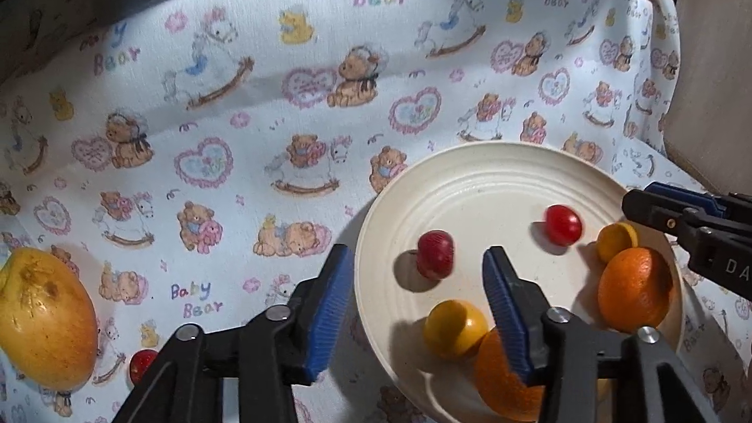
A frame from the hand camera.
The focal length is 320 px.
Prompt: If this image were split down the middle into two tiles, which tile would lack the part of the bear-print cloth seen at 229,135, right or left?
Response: Right

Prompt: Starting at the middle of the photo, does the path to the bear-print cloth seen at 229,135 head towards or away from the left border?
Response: Towards

